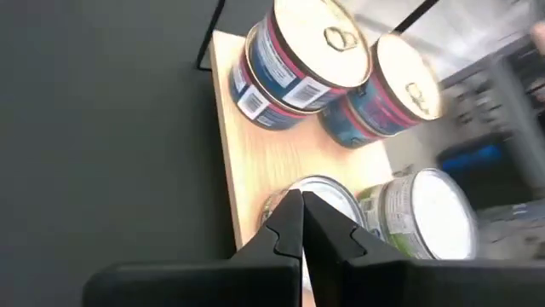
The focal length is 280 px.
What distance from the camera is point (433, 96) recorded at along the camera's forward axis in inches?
10.02

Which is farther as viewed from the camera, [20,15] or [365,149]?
[365,149]

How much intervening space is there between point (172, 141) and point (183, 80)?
0.213ft

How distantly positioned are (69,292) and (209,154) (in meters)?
0.14

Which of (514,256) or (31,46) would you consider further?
(514,256)

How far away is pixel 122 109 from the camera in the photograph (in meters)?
0.23

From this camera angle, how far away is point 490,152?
6.113 feet

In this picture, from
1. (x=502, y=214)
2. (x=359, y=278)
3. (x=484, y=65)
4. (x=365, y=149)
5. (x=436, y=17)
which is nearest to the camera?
(x=359, y=278)

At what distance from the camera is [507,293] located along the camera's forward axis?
3.5 centimetres

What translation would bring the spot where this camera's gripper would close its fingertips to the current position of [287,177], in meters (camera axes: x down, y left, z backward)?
(0.001, 0.000, -0.131)

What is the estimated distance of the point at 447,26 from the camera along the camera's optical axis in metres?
2.58

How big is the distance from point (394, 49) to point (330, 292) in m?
0.24

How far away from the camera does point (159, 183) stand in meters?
0.22

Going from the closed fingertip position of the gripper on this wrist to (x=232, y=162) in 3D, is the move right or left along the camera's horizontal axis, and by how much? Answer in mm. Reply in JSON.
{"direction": "left", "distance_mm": 44}

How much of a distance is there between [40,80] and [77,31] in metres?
0.06

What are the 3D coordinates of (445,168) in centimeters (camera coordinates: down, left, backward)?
(10.2, -129.0, -207.2)

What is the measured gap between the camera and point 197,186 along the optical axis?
0.24 meters

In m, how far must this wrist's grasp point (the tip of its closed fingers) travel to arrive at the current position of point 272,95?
0.11

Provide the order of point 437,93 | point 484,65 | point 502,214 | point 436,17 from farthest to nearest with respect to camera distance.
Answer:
point 436,17 → point 484,65 → point 502,214 → point 437,93

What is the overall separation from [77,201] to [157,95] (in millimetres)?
108

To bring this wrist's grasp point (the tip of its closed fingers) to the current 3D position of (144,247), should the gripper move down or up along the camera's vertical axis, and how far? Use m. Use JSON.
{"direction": "down", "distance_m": 0.049}

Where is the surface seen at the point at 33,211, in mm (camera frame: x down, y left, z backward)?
(36, 154, -174)

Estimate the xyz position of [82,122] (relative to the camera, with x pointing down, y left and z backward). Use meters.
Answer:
(-0.025, 0.146, -0.206)

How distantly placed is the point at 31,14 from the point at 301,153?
24.5 cm

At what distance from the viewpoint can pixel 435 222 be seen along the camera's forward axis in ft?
0.75

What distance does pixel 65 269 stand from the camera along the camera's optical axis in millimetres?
173
